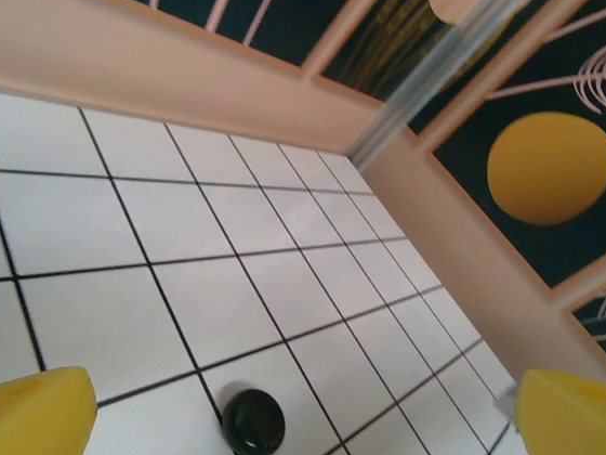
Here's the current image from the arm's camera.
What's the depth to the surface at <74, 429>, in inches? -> 3.4 in
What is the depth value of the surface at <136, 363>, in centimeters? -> 29.6 cm
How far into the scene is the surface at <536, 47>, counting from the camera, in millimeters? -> 681 mm
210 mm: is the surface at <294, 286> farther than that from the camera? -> yes
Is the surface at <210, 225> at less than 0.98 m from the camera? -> yes
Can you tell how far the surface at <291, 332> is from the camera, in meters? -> 0.413 m
